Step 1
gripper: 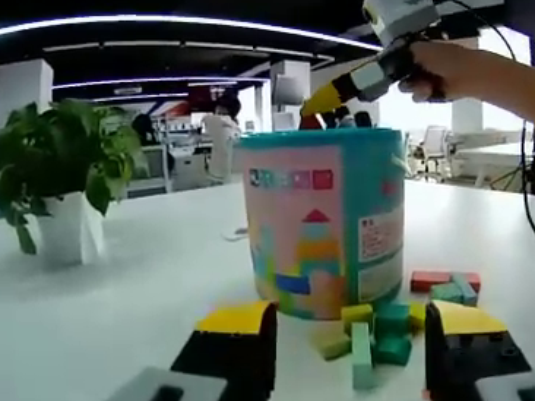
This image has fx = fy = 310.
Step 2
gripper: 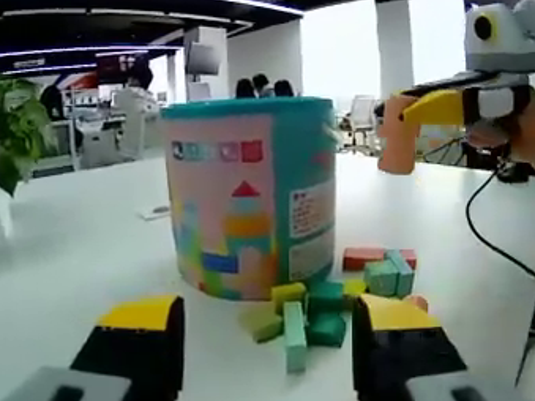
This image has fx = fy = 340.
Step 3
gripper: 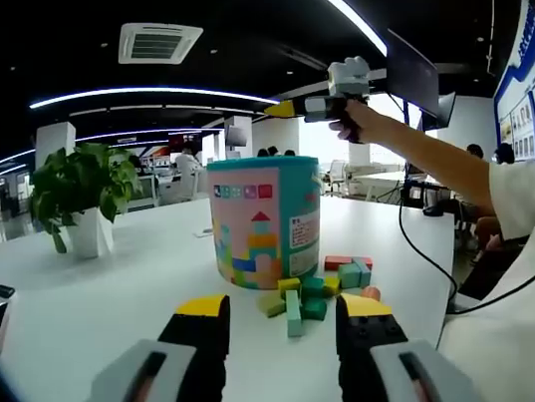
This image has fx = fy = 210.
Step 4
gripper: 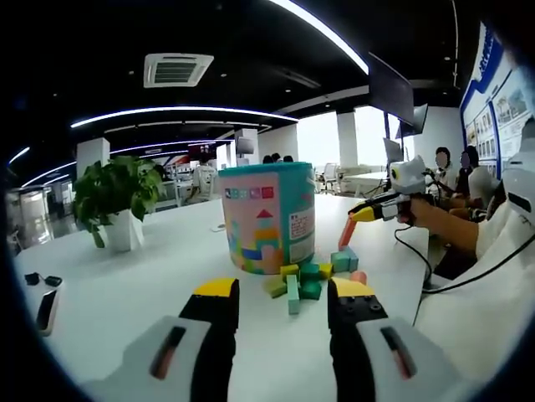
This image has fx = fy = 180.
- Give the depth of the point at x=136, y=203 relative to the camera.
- 36 cm.
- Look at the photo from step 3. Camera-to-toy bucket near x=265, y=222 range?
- 29 cm.
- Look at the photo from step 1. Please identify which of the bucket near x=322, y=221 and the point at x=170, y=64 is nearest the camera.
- The bucket near x=322, y=221.
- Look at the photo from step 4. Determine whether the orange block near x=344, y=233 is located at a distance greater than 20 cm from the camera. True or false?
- True.
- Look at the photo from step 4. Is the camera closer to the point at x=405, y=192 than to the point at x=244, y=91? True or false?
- True.
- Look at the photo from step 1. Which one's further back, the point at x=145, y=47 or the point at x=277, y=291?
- The point at x=145, y=47.
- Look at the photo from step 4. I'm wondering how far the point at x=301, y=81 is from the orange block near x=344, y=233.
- 412 cm.
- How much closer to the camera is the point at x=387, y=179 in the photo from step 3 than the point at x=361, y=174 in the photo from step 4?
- 238 cm.
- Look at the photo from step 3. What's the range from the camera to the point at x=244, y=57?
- 309 cm.
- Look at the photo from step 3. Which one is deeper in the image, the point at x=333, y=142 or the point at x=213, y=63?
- The point at x=333, y=142.
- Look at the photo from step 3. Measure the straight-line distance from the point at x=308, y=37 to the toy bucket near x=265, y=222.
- 344 cm.
